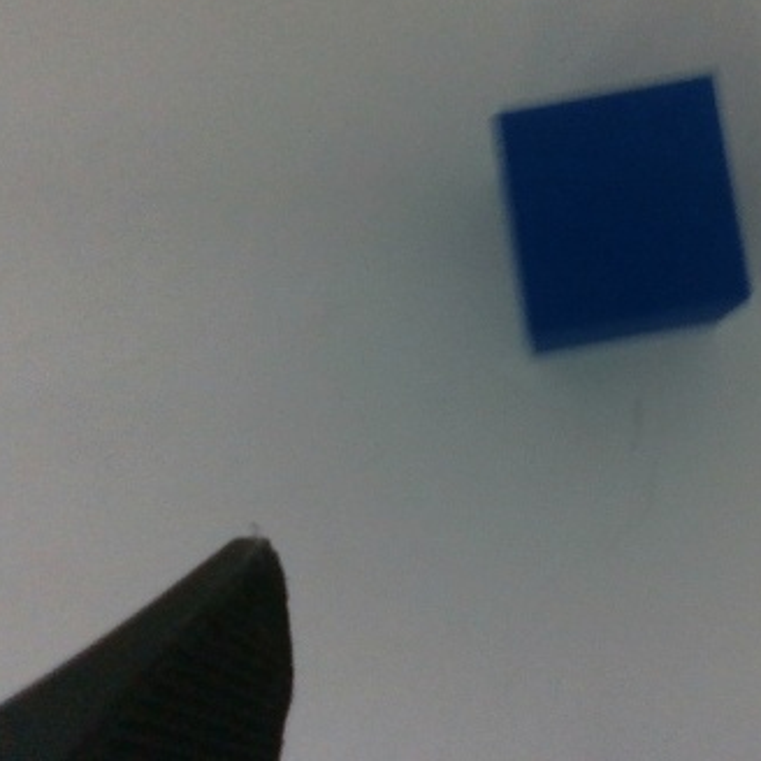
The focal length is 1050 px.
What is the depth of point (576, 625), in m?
0.266
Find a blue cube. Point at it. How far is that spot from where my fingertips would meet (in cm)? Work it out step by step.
Where the fingertips would meet: pixel (599, 631), depth ~ 11.9 cm
Blue cube: pixel (629, 258), depth ~ 22.1 cm
Ahead = object depth - fingertip depth = 22.1 - 11.9 = 10.2 cm
Right of the fingertips ~ 1.3 cm
Down from the fingertips ~ -5.1 cm
Total distance = sqrt(ahead**2 + right**2 + down**2) = sqrt(10.2**2 + 1.3**2 + (-5.1)**2) = 11.5 cm
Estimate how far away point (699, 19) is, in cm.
28.1
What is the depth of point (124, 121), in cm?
28.0
